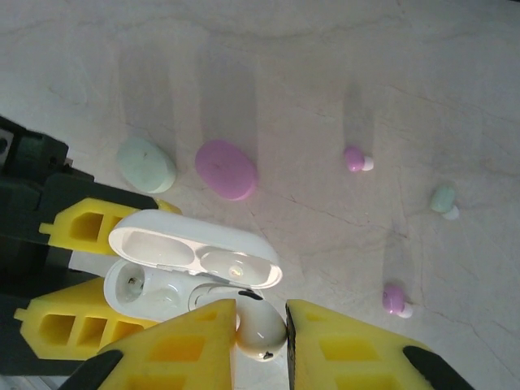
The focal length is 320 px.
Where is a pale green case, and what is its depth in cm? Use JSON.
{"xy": [146, 162], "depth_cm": 29.3}
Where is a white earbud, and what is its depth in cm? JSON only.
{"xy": [262, 335], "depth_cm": 8.9}
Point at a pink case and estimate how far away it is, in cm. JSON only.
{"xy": [226, 169], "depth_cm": 27.4}
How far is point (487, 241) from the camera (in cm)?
24.8
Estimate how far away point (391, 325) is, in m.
0.262
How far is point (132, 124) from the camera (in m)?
0.329
